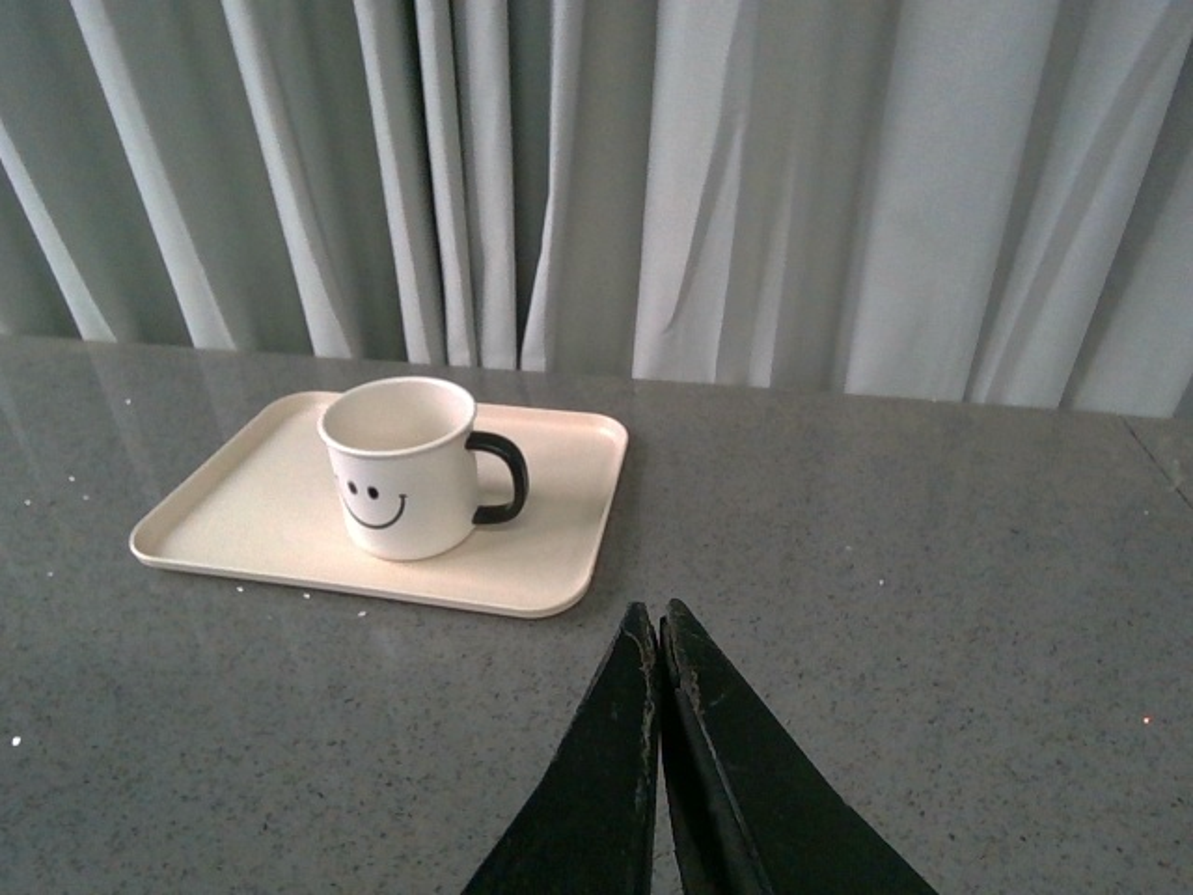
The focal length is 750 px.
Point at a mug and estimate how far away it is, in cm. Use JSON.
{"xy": [416, 495], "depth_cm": 43.9}
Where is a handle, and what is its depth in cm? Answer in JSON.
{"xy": [491, 442], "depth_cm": 45.3}
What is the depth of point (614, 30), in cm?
54.6
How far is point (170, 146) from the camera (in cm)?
65.1
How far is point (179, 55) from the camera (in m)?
0.628
